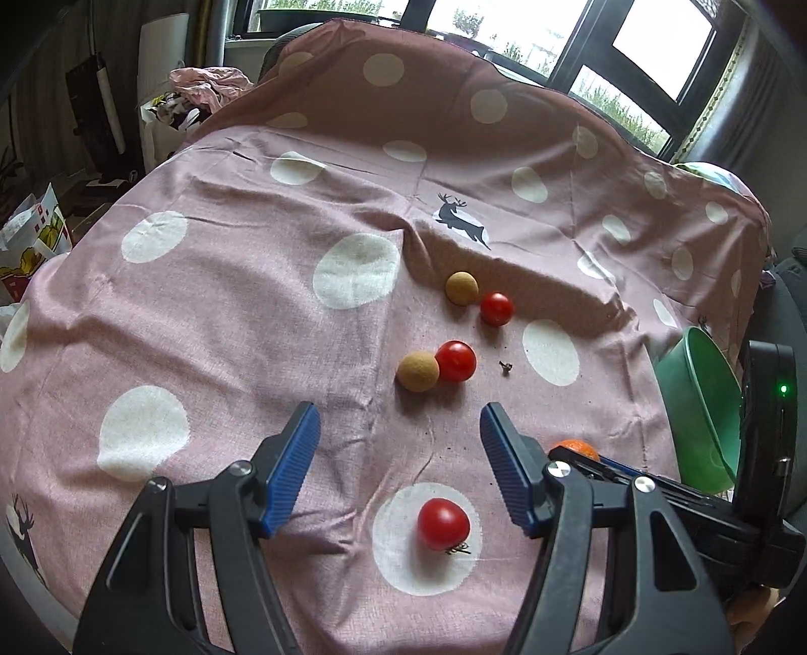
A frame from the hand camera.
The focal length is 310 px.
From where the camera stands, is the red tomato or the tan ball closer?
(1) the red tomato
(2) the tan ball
(1) the red tomato
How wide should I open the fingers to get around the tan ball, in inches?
1.0 inches
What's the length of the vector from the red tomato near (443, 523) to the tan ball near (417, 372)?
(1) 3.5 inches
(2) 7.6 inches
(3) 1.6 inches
(1) 3.5 inches
